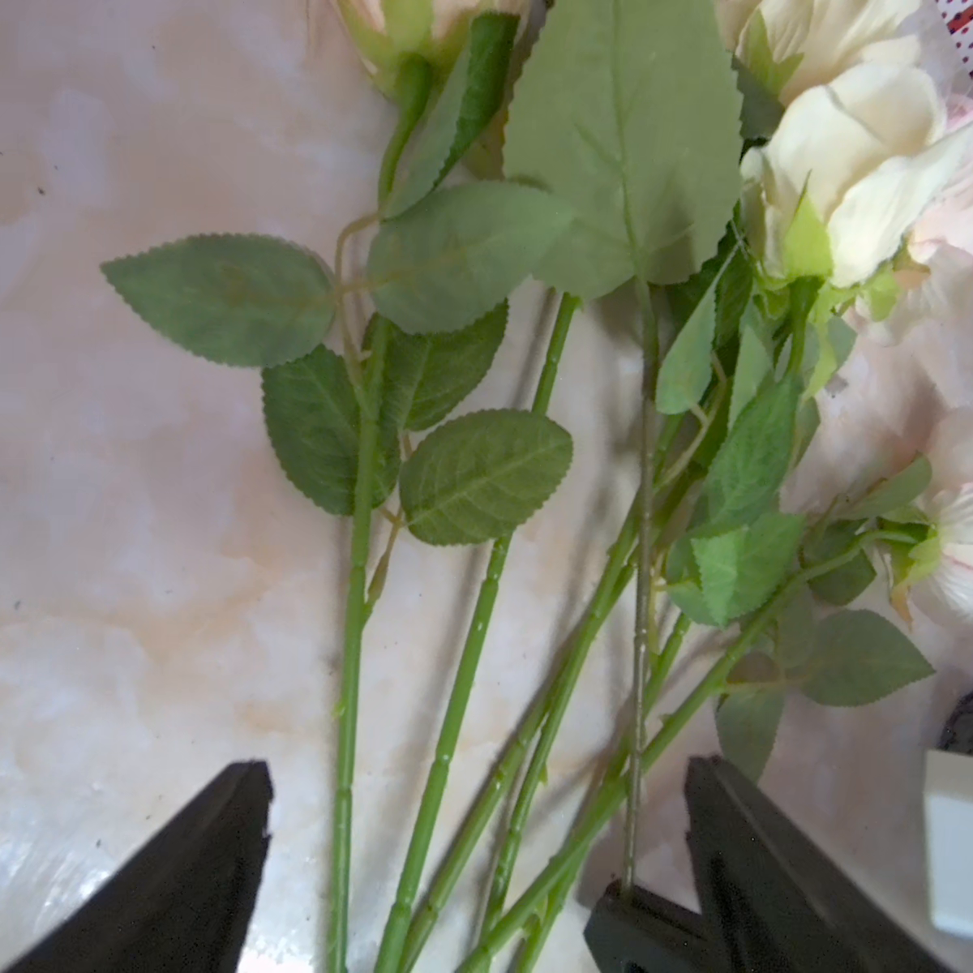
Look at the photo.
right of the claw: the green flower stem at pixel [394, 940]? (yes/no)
no

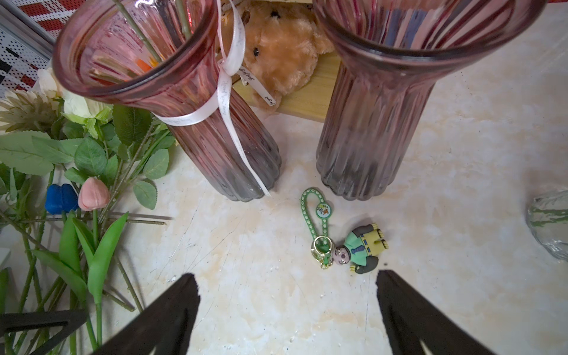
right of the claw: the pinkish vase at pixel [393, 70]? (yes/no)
yes

